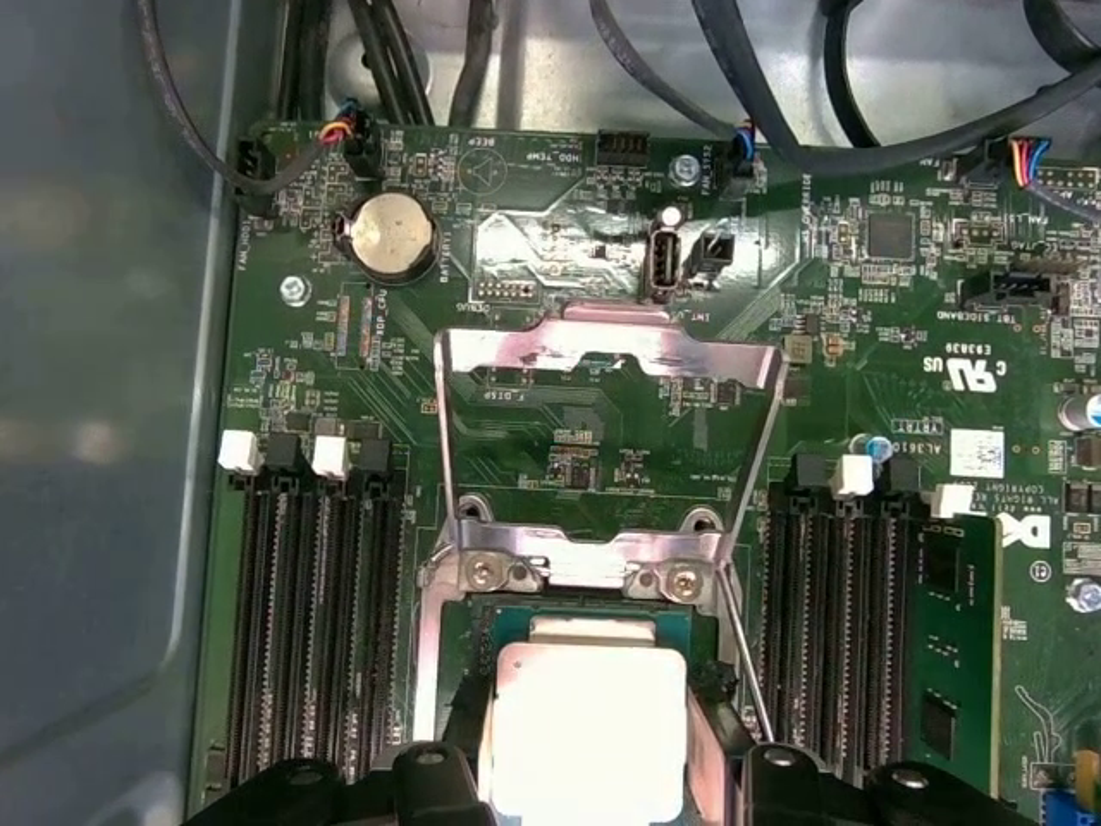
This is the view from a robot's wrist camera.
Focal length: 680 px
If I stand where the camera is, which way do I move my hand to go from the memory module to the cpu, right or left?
left

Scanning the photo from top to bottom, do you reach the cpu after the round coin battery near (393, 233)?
yes

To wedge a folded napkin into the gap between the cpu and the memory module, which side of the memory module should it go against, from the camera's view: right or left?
left

